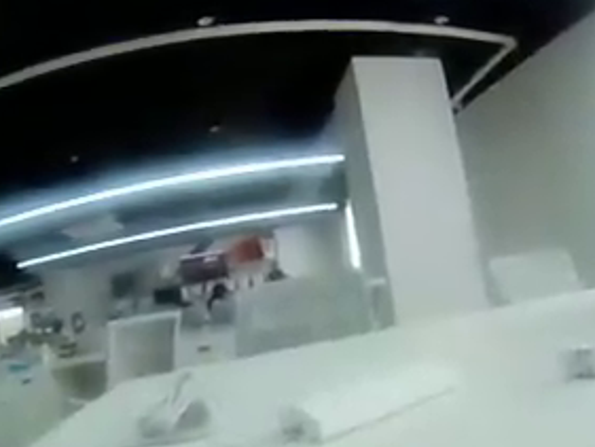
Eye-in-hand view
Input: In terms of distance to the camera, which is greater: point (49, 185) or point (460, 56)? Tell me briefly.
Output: Point (49, 185) is farther.
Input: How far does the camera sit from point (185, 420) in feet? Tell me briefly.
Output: Looks like 1.7 ft.
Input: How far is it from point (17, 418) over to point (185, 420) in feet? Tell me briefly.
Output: About 7.8 ft, straight-line.
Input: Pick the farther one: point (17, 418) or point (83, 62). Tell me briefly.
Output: The farther one is point (83, 62).
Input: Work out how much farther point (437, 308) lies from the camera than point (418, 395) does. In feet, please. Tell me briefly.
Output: Around 7.9 ft deeper.
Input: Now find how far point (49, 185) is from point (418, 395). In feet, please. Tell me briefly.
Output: ~15.7 ft
